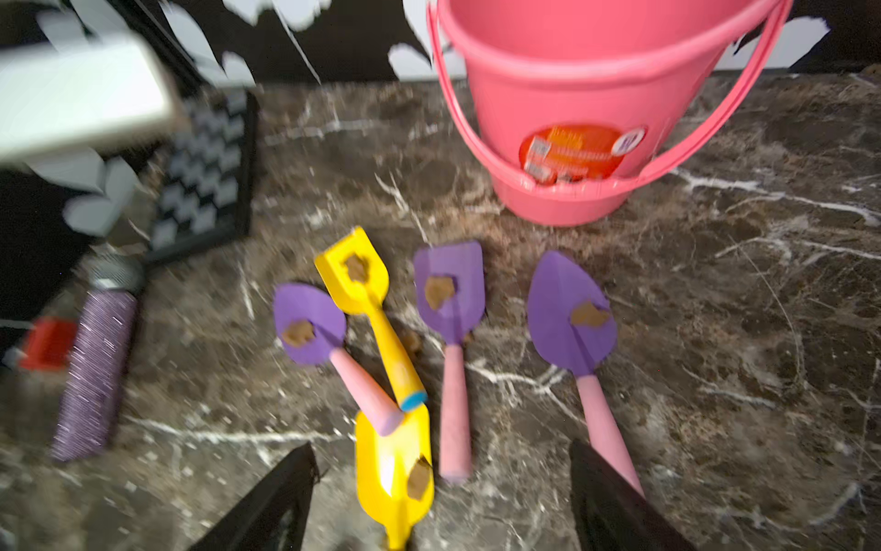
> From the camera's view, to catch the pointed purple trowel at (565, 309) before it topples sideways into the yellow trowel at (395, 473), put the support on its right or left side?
Left
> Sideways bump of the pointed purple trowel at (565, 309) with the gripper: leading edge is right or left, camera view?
Right
